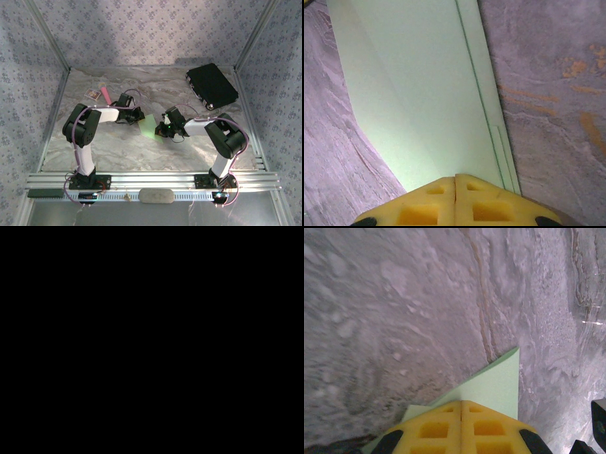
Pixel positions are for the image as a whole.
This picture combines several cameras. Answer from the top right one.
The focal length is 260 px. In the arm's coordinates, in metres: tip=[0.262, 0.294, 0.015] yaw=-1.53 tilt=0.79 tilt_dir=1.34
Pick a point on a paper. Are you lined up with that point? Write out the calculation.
Paper: pixel (413, 65)
Going straight down, the gripper lands at: (460, 186)
Offset right in the image ≈ -0.019 m
Offset up in the image ≈ 0.044 m
Image right, in the arm's axes = (cos(yaw), sin(yaw)) = (cos(-1.53), sin(-1.53)) = (0.041, -0.999)
Image up, in the arm's axes = (-sin(yaw), cos(yaw)) = (0.999, 0.041)
Move = offset right × image right + offset up × image up = -0.019 × (0.041, -0.999) + 0.044 × (0.999, 0.041) = (0.043, 0.021) m
Goal = tip + move = (0.262, 0.294) + (0.043, 0.021) = (0.305, 0.315) m
Distance to move = √(0.043² + 0.021²) = 0.048 m
Lined up (within 0.02 m)? 0.048 ≥ 0.02, so no
